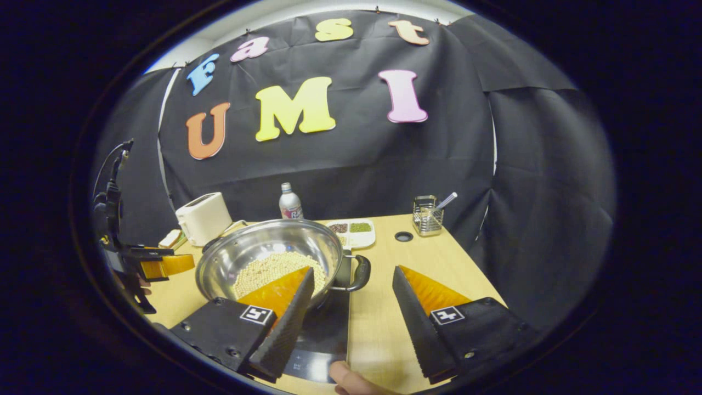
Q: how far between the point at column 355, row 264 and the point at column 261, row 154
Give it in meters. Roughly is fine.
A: 0.65 meters
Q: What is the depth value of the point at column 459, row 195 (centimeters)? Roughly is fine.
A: 71 centimeters
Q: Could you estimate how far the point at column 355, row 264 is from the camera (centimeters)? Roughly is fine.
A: 38 centimeters
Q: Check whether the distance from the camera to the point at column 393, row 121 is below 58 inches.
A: yes
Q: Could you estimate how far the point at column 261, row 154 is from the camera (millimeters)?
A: 684 millimeters
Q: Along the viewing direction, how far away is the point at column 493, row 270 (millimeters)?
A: 613 millimeters
